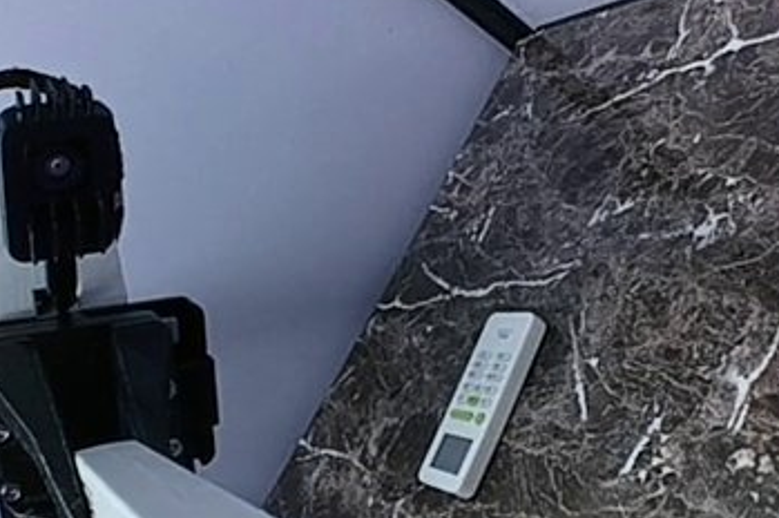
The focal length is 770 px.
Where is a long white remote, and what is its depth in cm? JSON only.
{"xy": [465, 443], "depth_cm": 51.3}
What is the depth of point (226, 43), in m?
0.77
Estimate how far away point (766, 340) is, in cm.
35.4
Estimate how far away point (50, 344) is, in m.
0.23
